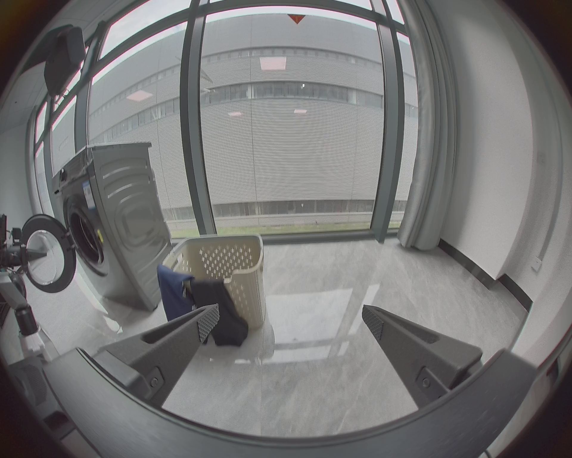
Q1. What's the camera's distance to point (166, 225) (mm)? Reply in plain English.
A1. The distance between the lens and point (166, 225) is 801mm.

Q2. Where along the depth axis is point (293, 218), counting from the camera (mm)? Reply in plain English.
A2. In camera coordinates, point (293, 218) has a depth of 1299mm.

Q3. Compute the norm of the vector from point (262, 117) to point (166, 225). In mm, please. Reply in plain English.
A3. In the real scene, point (262, 117) and point (166, 225) are separated by 968mm, point to point.

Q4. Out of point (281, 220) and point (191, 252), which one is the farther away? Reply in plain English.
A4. Comparing point (191, 252) and point (281, 220), the more distant object is point (281, 220).

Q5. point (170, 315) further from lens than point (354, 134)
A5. No.

